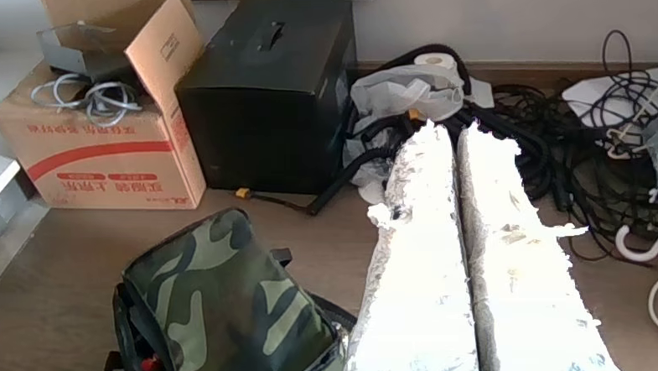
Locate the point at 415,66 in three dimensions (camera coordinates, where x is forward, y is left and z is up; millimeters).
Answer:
(1210, -197, 267)

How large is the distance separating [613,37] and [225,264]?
1.013 metres

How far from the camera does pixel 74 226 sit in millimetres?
1132

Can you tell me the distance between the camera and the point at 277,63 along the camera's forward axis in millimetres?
1011

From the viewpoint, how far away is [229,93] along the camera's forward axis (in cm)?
97.0

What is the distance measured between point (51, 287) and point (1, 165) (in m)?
0.254

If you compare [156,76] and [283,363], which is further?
[156,76]

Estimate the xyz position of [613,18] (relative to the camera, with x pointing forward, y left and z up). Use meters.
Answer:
(1.157, -0.648, 0.383)

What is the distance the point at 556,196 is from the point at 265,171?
0.569 m

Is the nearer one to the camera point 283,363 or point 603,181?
point 283,363

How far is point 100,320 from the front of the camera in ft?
3.138

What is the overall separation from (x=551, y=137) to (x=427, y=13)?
1.306ft

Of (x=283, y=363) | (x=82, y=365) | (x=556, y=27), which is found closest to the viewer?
(x=283, y=363)

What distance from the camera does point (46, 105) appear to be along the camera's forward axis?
100.7 centimetres

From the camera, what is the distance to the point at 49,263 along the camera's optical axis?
3.497 ft

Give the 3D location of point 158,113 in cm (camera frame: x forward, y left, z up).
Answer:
(97.2, 28.3, 12.1)

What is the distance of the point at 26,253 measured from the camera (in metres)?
1.095

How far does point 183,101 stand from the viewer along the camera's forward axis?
100.4 cm

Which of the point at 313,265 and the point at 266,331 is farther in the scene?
the point at 313,265

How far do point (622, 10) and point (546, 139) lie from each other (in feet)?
1.168

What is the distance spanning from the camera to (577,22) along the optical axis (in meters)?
1.178

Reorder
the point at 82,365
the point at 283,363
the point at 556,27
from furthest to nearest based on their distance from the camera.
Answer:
the point at 556,27, the point at 82,365, the point at 283,363

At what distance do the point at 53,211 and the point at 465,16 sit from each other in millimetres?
961
